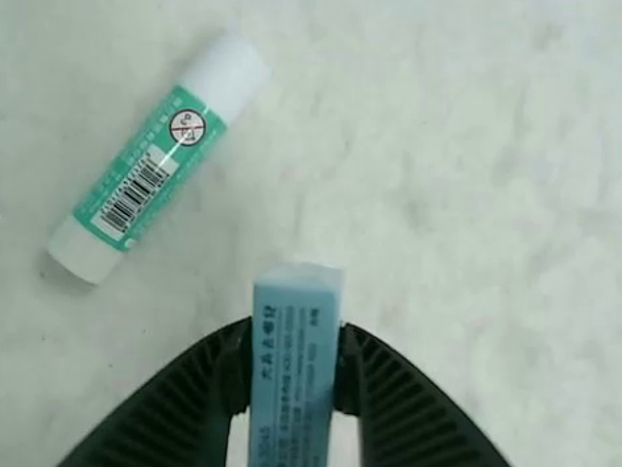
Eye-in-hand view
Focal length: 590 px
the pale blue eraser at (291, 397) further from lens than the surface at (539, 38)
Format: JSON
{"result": false}

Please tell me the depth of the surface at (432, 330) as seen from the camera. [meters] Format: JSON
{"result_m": 0.178}

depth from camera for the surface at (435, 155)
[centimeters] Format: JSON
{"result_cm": 18.2}

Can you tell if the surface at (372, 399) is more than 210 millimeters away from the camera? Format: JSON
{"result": false}

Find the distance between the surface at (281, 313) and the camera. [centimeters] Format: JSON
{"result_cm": 12.3}

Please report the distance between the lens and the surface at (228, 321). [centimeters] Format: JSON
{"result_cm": 18.0}

